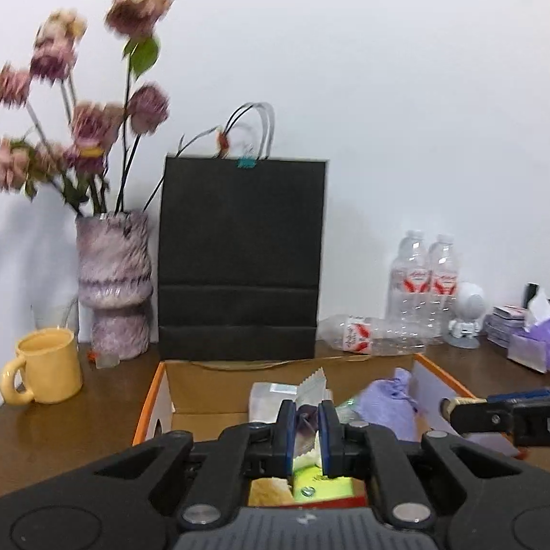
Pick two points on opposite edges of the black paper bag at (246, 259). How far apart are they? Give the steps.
Physical size ≈ 25.0 cm
Opposite edges: (158, 255), (321, 263)
Apparent size = √((321 − 158)² + (263 − 255)²) = 163 px
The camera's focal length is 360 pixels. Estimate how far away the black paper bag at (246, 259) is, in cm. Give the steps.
Depth = focal length × physical size / apparent size = 360 × 25.0 / 163 = 55.2 cm
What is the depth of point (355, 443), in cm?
10.3
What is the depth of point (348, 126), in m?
0.600
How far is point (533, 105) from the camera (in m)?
0.638
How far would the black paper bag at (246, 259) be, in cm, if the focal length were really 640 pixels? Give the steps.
Depth = focal length × physical size / apparent size = 640 × 25.0 / 163 = 98.2 cm
